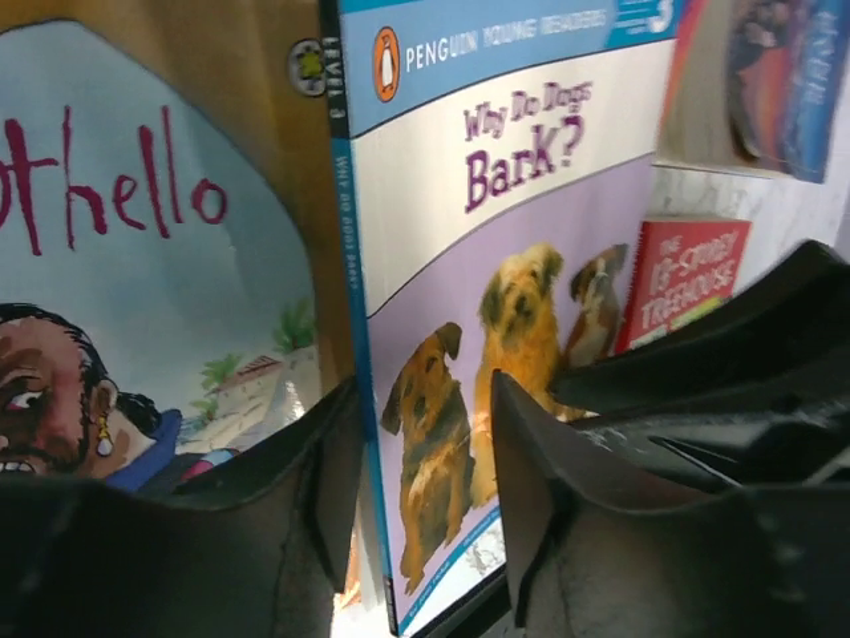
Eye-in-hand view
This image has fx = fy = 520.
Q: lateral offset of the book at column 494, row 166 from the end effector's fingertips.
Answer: Right by 20 millimeters.
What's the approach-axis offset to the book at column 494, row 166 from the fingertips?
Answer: About 54 millimeters.
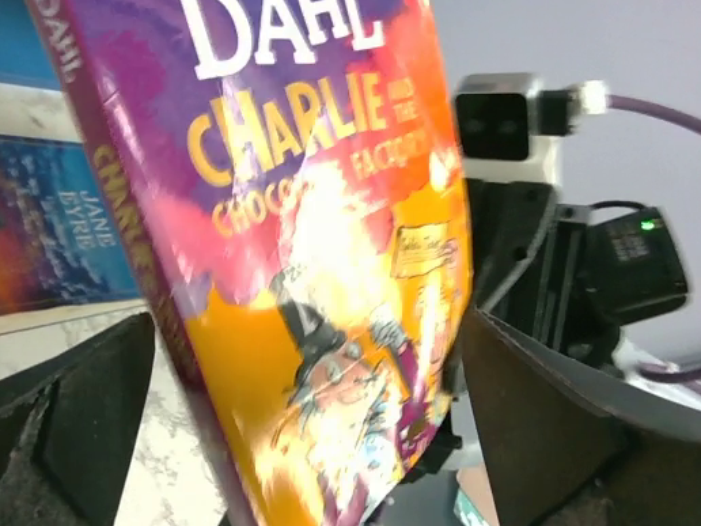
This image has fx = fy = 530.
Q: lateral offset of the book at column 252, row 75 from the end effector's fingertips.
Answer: Left by 12 millimeters.
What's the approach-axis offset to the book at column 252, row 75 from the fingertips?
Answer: About 32 millimeters.
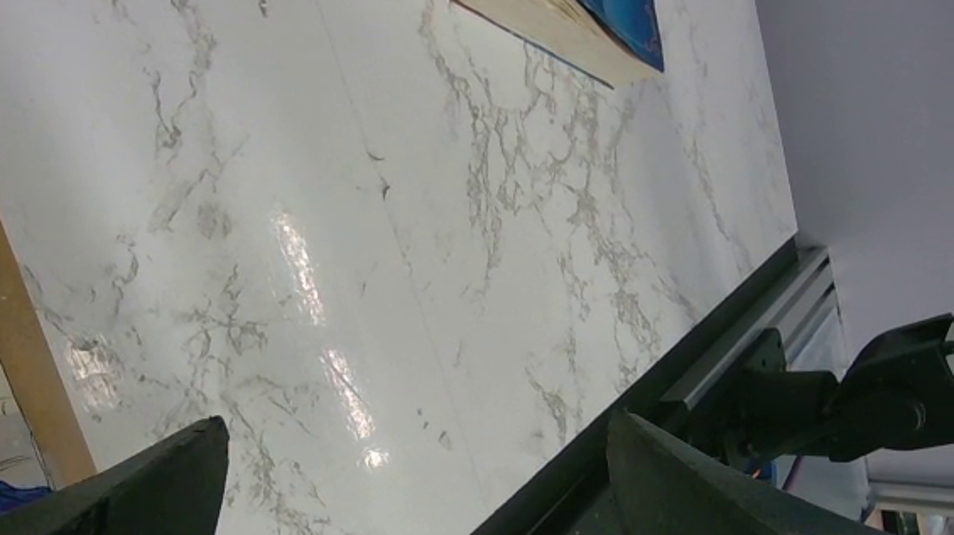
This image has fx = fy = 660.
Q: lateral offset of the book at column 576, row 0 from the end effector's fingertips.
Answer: Right by 78 millimeters.
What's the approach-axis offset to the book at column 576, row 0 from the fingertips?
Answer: About 257 millimeters.
